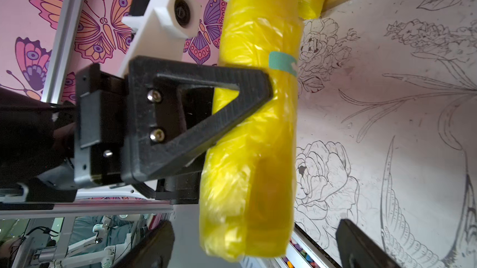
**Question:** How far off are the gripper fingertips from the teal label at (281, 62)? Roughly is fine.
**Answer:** About 3 inches

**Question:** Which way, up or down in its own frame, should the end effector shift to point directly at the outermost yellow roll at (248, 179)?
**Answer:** Up

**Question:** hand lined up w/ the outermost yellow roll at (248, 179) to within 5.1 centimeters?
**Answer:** Yes

